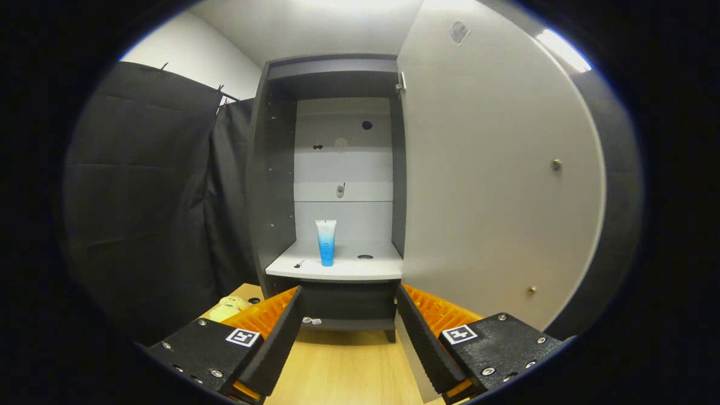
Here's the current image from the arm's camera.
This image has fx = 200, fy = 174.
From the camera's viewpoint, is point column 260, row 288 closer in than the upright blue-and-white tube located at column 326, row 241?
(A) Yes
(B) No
B
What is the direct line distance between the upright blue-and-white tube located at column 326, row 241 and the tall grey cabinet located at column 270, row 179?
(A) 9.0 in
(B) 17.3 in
A
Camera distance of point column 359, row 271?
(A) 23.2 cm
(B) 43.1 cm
B
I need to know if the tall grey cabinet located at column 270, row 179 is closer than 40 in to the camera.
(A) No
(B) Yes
B
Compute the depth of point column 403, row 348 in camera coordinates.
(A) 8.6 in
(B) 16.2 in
B
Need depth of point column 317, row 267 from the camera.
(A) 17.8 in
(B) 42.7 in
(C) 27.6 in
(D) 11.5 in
A
